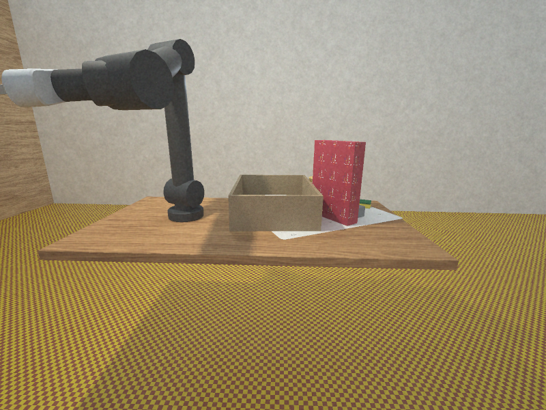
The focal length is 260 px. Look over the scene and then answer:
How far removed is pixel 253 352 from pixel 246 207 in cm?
81.4

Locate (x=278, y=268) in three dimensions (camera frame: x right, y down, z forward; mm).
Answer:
(45, 487, 2016)

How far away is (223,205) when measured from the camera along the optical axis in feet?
3.75

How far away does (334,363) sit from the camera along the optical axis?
119.8 cm

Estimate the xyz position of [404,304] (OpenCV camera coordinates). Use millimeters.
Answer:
(811, 613, 1612)

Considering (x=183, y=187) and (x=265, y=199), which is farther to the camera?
(x=183, y=187)

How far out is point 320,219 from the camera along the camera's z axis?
33.45 inches

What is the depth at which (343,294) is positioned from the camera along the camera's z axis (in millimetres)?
1698

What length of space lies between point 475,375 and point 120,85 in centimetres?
164.7

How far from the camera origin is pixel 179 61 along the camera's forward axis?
772 millimetres

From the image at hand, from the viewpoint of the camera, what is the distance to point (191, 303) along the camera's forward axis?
1.60m

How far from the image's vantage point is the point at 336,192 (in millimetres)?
930

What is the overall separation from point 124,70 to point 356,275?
1883mm

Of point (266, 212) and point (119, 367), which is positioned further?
point (119, 367)

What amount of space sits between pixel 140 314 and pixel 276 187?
1.08m

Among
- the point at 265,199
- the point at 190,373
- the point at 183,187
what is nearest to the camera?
the point at 265,199

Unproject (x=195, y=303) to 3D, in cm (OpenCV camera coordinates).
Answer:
(-47.5, 60.0, 160.1)

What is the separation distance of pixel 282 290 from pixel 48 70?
1.58 metres

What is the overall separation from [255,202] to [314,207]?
0.626 feet

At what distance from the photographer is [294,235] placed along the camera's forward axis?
82.6cm

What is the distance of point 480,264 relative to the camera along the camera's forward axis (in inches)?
83.33

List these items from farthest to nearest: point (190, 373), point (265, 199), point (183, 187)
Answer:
point (190, 373) → point (183, 187) → point (265, 199)
